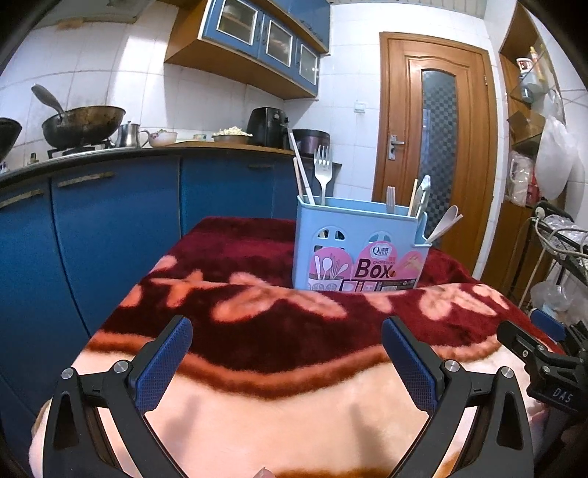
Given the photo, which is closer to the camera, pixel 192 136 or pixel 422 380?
pixel 422 380

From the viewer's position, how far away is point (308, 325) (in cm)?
20.9

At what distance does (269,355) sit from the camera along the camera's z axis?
17.2 cm

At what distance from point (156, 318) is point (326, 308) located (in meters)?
0.178

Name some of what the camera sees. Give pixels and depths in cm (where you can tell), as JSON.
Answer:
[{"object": "white spoon", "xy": [445, 224], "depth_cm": 25.0}, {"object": "wooden door", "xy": [437, 147], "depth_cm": 114.4}, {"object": "metal fork", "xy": [323, 169], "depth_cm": 29.2}, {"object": "light blue utensil box", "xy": [362, 246], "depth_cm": 25.6}, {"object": "wok", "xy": [83, 123]}]

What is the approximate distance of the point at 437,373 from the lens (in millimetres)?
59

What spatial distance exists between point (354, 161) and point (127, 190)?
1.434m

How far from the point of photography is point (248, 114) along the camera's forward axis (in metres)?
1.327

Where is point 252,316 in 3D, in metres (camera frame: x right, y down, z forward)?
(-0.036, 0.064, 0.215)

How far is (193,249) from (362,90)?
63.63 inches

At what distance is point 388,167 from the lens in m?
1.361

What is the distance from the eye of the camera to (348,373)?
0.516ft

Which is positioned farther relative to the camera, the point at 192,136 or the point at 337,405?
the point at 192,136

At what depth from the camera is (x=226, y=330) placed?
194 millimetres

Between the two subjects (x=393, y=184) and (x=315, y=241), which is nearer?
(x=315, y=241)

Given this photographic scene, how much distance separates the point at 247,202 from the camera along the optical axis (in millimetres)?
861

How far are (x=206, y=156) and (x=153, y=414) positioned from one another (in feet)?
2.258

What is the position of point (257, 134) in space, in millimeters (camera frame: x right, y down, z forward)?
(-175, -657, 1145)
